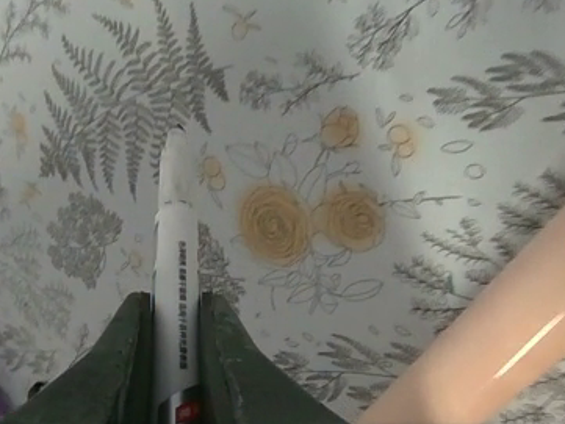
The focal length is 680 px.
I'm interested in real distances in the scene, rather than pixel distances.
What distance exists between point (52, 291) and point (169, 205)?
308 mm

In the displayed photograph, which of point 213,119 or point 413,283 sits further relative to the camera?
point 213,119

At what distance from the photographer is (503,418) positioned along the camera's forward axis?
281 mm

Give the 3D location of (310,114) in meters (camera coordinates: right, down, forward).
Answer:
(0.011, -0.042, 0.296)

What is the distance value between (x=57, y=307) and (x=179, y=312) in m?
0.33

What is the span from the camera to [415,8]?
0.26m

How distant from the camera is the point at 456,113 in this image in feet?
0.87

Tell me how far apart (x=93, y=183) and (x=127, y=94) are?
0.200ft

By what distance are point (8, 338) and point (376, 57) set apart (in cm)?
33.8

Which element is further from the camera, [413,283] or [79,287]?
[79,287]

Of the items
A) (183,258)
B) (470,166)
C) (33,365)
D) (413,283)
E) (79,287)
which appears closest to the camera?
(183,258)

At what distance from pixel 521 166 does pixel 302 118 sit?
0.298ft

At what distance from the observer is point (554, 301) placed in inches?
8.89

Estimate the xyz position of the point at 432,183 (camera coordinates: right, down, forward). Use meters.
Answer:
(0.057, -0.011, 0.274)

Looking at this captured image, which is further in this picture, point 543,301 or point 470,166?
point 470,166

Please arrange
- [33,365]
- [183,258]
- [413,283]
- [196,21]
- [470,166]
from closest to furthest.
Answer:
[183,258] → [470,166] → [413,283] → [196,21] → [33,365]

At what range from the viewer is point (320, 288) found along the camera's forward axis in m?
0.31

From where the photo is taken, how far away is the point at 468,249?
27.2 centimetres

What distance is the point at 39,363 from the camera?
0.45 metres

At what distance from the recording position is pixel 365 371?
1.014 ft

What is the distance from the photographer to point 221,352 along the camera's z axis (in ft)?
0.34

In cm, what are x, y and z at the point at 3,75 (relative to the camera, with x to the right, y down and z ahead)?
(-17.5, -8.6, 40.6)

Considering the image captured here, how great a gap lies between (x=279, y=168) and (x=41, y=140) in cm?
17.2
